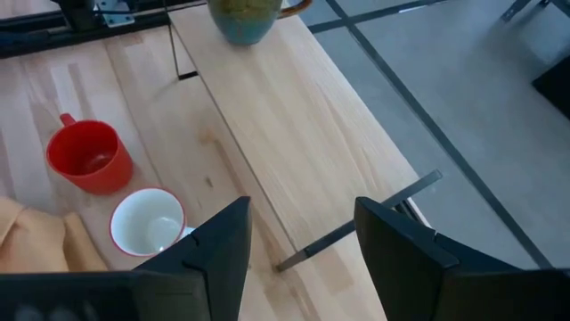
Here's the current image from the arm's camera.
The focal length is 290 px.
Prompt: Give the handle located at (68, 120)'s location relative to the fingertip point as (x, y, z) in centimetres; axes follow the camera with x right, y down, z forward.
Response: -31.1, -7.4, 28.8

